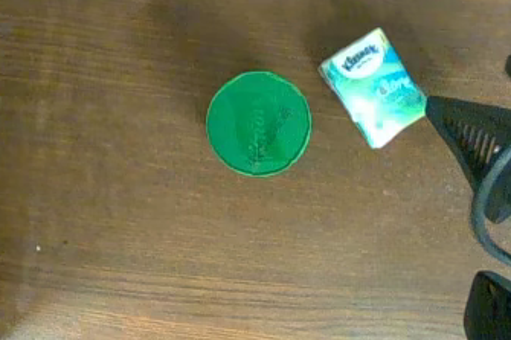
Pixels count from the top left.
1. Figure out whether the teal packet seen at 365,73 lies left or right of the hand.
Right.
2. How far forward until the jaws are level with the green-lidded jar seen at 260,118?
21.1 cm.
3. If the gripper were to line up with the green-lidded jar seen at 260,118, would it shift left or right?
Right.
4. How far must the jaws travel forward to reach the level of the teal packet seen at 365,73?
27.1 cm.
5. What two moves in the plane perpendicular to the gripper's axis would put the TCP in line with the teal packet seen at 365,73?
Right by 10.2 cm and down by 5.1 cm.
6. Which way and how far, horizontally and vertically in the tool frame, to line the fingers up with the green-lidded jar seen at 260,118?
Right by 2.2 cm and down by 5.9 cm.
